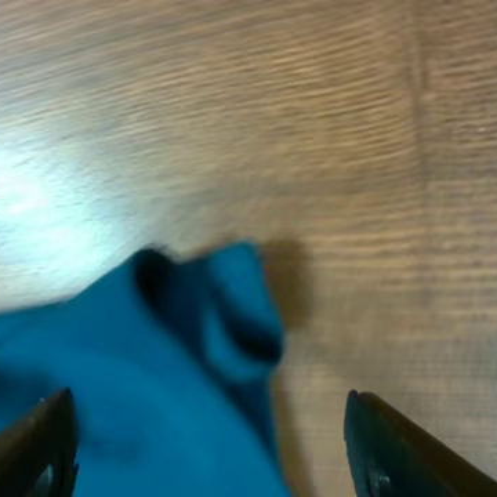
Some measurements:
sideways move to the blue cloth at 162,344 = left: 1.9 cm
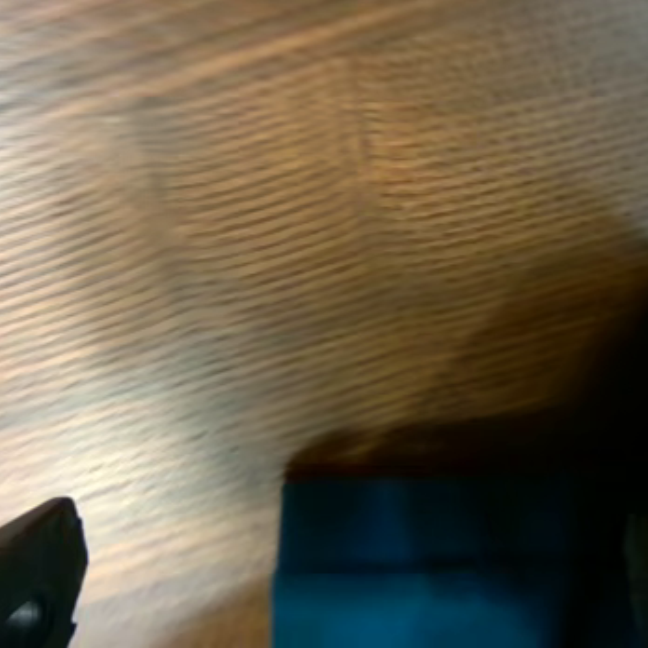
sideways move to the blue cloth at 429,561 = right: 1.5 cm
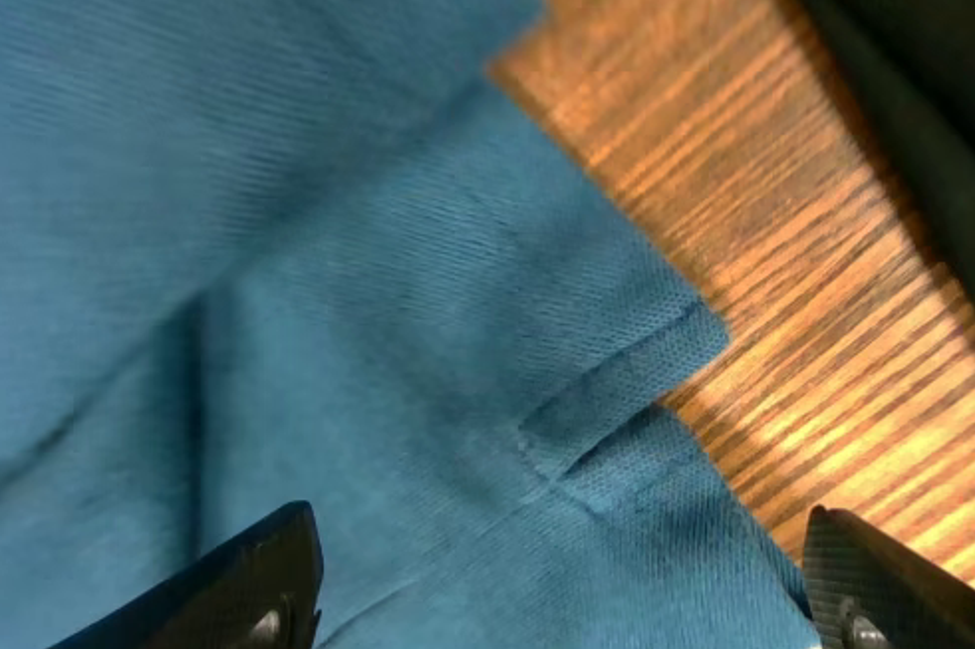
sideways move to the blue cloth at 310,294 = left: 5.1 cm
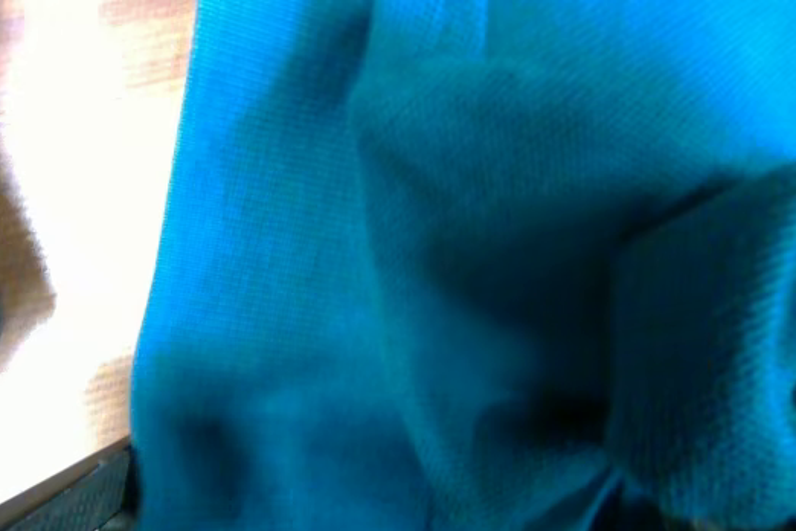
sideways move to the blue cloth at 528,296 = right: 2.1 cm
